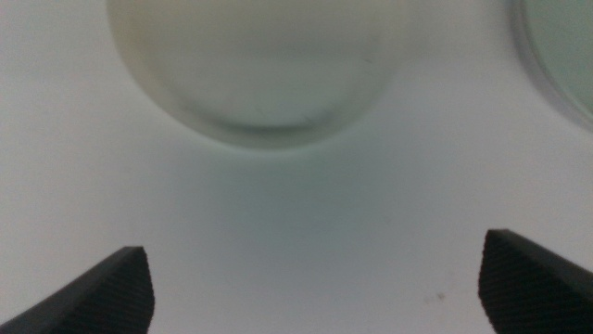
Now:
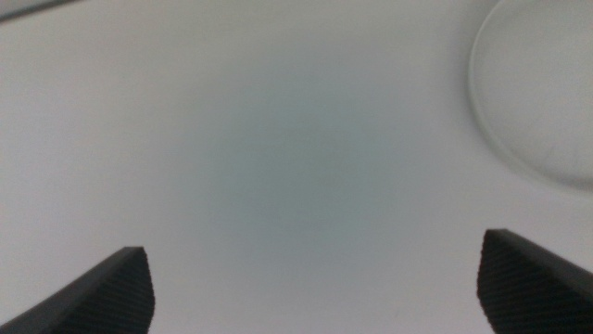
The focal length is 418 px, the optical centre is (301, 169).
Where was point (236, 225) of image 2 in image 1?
[212, 85]
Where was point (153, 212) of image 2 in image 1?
[100, 37]
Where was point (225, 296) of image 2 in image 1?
[177, 166]
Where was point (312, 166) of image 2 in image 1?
[323, 42]
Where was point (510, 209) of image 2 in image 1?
[521, 148]
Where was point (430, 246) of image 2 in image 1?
[432, 167]
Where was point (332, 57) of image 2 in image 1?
out of view
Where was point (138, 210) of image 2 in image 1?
[80, 28]
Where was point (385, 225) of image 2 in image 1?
[390, 132]
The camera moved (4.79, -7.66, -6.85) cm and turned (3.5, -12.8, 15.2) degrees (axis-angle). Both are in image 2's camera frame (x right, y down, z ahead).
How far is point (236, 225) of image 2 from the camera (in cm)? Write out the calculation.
Match in image 1: (212, 85)
Lens distortion: small
With the camera's turn undone = (212, 85) rotated by (-3.5, 12.8, -15.2) degrees = (291, 126)
Shift in y = 126 − 225 = -99 px
Pixels from centre = 126 − 169 = -43 px
Depth = (focal length × move down − pixels from centre × move ahead) / shift = (418 × (-7.66) − (-43) × (-6.85)) / (-99) = (-3201.88 − 294.55) / (-99) = -3496.43 / (-99) = 35.3 cm
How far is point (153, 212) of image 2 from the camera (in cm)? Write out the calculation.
Match in image 1: (100, 37)
Lens distortion: small
With the camera's turn undone = (100, 37) rotated by (-3.5, 12.8, -15.2) degrees = (185, 114)
Shift in y = 114 − 212 = -98 px
Pixels from centre = 114 − 169 = -55 px
Depth = (focal length × move down − pixels from centre × move ahead) / shift = (418 × (-7.66) − (-55) × (-6.85)) / (-98) = (-3201.88 − 376.75) / (-98) = -3578.63 / (-98) = 36.5 cm
